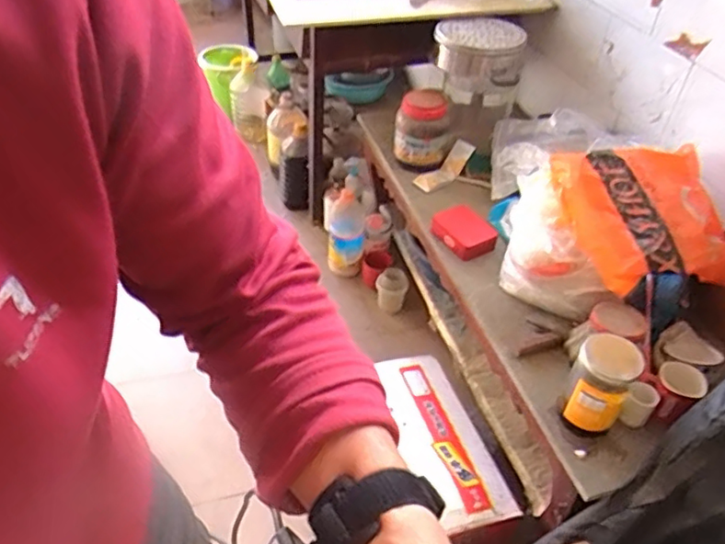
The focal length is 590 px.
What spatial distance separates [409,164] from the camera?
5.246 feet

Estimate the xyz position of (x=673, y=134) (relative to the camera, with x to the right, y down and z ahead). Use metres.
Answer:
(0.671, -0.297, 1.271)

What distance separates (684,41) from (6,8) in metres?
1.352

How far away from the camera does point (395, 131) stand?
5.278ft

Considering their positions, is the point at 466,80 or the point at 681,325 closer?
the point at 681,325

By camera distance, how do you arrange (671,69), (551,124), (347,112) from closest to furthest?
1. (671,69)
2. (551,124)
3. (347,112)

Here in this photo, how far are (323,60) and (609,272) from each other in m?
1.105

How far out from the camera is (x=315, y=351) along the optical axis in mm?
337

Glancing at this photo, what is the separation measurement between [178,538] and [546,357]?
775 mm

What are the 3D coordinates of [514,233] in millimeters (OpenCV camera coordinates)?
(323, -81, 1248)

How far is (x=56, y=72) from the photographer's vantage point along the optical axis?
19.7cm

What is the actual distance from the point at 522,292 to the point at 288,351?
0.940m

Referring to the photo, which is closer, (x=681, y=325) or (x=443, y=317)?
(x=681, y=325)

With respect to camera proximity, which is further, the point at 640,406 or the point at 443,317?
the point at 443,317

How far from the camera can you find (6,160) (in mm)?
202

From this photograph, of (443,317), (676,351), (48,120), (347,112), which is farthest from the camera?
(347,112)

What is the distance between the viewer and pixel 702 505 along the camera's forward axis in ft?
2.810

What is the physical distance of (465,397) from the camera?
4.735 feet

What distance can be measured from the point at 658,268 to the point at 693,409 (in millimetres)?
238

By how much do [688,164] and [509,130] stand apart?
1.586 feet

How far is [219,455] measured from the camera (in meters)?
1.528

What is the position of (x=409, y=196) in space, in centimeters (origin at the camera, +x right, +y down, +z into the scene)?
(12.6, -20.2, 156.4)

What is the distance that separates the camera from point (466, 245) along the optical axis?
1.304 meters
